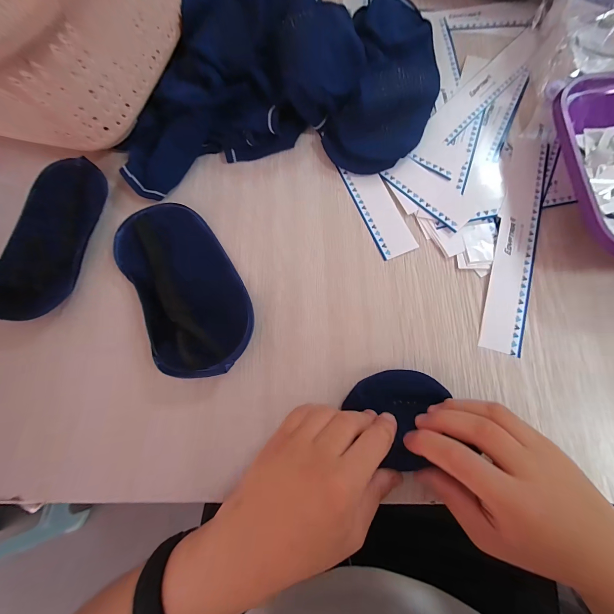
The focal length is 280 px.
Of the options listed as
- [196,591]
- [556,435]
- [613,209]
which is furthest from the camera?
[613,209]

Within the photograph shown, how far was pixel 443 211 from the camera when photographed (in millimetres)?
260

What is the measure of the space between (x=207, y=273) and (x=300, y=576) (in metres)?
0.224

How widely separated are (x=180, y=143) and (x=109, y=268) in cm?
14.7

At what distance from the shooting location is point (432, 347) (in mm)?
236

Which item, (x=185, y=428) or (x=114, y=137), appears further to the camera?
(x=114, y=137)

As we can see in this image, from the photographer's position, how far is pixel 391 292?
24.9cm

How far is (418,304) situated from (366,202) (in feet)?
0.369

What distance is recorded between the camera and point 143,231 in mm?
265

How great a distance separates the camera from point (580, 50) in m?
0.267

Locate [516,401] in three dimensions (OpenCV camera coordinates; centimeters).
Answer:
(17.0, 7.6, 22.3)

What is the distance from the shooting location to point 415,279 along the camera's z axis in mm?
252

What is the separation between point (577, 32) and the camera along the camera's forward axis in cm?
27.0

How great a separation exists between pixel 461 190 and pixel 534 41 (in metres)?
0.226

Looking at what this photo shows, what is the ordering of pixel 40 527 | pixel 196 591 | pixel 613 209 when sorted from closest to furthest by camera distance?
pixel 196 591 → pixel 613 209 → pixel 40 527

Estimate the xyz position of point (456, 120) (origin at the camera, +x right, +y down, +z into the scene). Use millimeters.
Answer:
(156, -195, 289)

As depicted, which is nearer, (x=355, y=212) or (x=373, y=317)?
(x=373, y=317)

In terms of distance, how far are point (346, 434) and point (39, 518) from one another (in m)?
1.392

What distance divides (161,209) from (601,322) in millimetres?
409

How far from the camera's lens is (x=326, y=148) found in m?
0.289

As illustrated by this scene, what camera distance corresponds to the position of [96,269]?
0.927 feet

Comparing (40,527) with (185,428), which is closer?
(185,428)

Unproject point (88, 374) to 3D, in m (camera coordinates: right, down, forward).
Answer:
(-0.202, 0.063, 0.255)
